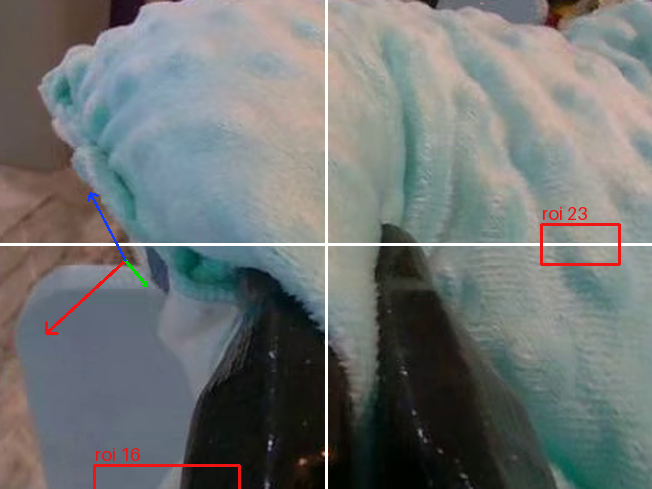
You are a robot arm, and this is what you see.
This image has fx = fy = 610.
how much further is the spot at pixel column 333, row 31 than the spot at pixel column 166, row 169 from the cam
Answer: ~3.1 centimeters
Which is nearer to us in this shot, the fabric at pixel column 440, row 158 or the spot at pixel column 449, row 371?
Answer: the spot at pixel column 449, row 371
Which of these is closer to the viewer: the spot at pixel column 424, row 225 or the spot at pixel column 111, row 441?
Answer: the spot at pixel column 424, row 225
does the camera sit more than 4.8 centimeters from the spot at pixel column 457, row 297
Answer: yes
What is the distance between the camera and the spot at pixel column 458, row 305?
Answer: ~9.9 centimeters
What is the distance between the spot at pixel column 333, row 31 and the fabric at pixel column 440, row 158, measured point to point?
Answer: ~3.4 centimeters
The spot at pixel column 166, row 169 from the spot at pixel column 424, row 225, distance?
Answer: ~4.5 centimeters
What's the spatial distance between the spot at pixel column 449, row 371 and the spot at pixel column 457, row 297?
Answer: ~3.8 centimeters
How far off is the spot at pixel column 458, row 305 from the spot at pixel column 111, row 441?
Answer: ~33.6 centimeters
